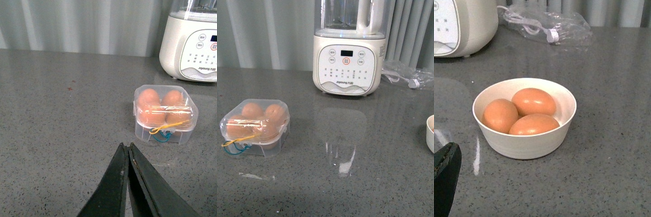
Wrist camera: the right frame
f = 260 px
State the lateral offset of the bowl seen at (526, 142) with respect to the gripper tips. 22 mm to the left.
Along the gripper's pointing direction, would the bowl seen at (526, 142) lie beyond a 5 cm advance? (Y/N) Y.
